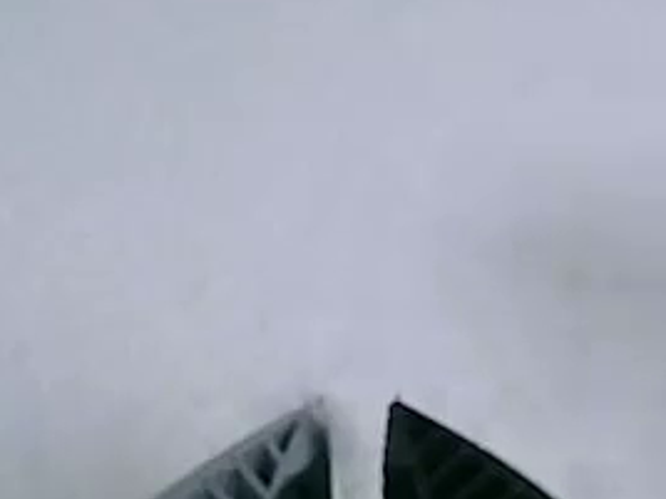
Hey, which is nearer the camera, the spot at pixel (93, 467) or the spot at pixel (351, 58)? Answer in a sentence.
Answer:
Checking the spot at pixel (93, 467) against the spot at pixel (351, 58), the one with less depth is the spot at pixel (93, 467).
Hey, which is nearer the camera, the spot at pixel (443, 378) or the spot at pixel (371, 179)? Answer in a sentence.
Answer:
Checking the spot at pixel (443, 378) against the spot at pixel (371, 179), the one with less depth is the spot at pixel (443, 378).
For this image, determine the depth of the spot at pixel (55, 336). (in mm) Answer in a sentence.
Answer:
The spot at pixel (55, 336) has a depth from the camera of 274 millimetres.
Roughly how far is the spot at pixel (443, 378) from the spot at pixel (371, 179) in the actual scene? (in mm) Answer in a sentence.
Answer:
The real-world distance between the spot at pixel (443, 378) and the spot at pixel (371, 179) is approximately 62 millimetres.
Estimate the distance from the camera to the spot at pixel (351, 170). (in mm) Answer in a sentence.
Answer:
Seen from the camera, the spot at pixel (351, 170) lies at a depth of 289 millimetres.
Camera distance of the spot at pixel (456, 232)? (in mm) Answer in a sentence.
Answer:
Judging by eye, the spot at pixel (456, 232) is 271 millimetres from the camera.
